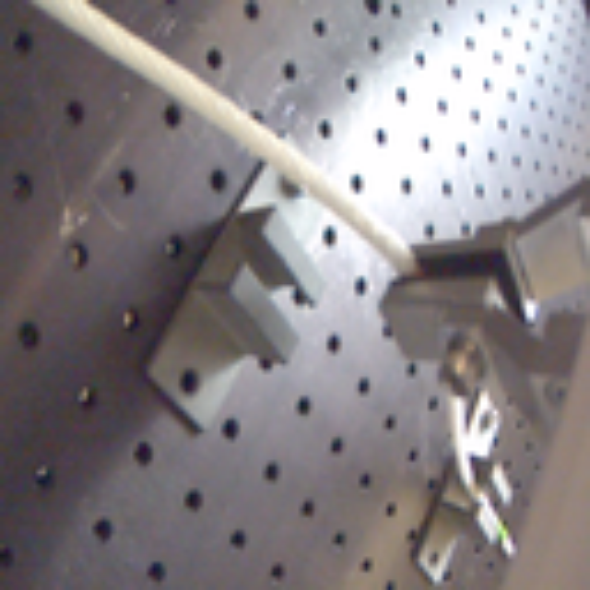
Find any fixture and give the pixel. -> 232,324
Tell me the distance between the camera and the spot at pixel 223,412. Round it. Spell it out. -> Seventeen centimetres
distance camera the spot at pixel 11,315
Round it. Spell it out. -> Thirteen centimetres
